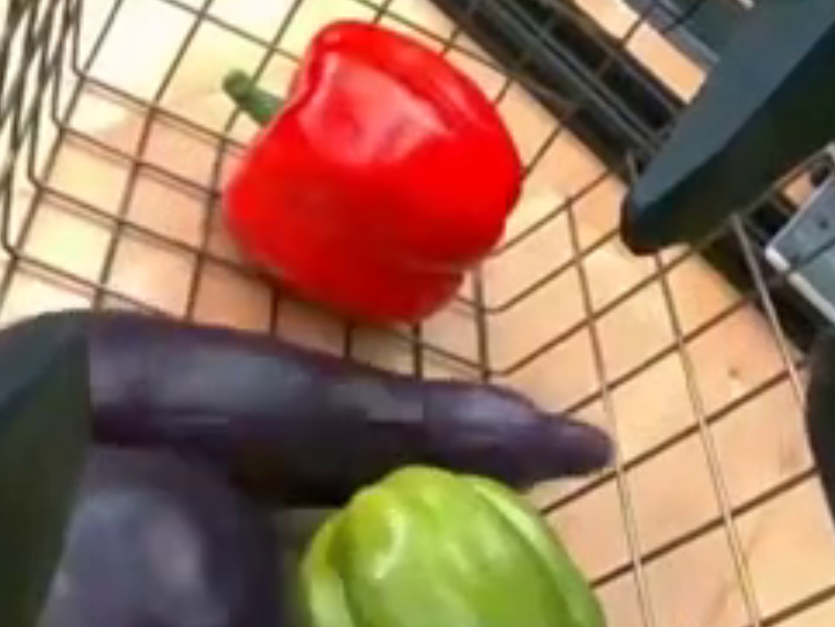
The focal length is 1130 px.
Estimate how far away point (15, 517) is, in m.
0.086
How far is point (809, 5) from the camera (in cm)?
16.6
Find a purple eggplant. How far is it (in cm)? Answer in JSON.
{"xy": [268, 462], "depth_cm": 23.7}
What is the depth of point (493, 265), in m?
0.401
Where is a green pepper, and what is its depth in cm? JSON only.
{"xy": [452, 614], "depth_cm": 21.8}
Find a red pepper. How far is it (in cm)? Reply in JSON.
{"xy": [375, 174], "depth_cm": 30.0}
